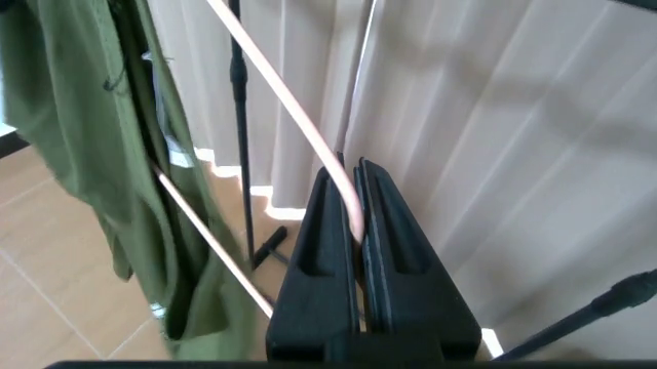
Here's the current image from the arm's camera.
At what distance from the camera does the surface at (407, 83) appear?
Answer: Maybe 71.8 centimetres.
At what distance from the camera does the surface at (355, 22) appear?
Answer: Maybe 68.4 centimetres.
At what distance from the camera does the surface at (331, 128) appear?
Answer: Maybe 91.4 centimetres.
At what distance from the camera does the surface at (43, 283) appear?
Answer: Maybe 116.2 centimetres.
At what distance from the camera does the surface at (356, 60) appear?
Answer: Maybe 74.6 centimetres.
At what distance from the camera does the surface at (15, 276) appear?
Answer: Maybe 116.7 centimetres.
